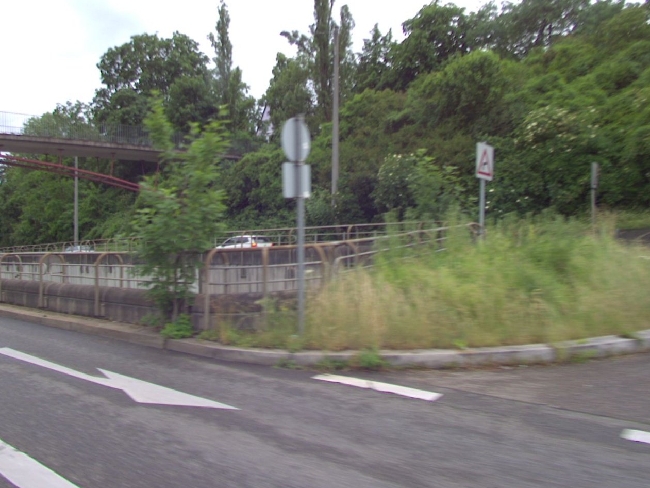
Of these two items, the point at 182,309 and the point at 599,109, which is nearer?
the point at 182,309

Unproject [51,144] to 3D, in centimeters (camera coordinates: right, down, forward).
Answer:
(-1609, -572, 2835)

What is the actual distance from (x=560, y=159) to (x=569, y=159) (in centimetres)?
42

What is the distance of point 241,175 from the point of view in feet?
108

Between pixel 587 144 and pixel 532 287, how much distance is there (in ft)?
56.6

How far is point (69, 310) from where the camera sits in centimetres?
998

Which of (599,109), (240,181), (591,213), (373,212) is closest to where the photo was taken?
(591,213)

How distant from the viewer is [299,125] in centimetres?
688

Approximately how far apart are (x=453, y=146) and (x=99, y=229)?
3616 cm

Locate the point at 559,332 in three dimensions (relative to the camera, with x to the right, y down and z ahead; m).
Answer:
(2.74, 1.02, 6.56)

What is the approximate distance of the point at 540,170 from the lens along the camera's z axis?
2269cm

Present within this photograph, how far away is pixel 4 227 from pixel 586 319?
254ft

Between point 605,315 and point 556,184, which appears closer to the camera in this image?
point 605,315

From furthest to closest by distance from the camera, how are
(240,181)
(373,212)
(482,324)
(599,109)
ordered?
(240,181) → (373,212) → (599,109) → (482,324)

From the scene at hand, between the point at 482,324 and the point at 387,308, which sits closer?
the point at 482,324

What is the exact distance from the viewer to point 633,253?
1000cm

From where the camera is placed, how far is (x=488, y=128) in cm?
2571

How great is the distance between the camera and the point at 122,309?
887 cm

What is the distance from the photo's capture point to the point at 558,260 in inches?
354

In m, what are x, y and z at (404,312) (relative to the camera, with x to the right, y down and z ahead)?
(0.99, 0.84, 6.79)

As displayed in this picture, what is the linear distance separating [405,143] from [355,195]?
14.8 ft

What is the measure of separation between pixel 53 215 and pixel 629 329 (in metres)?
59.9

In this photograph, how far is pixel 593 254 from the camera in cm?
872
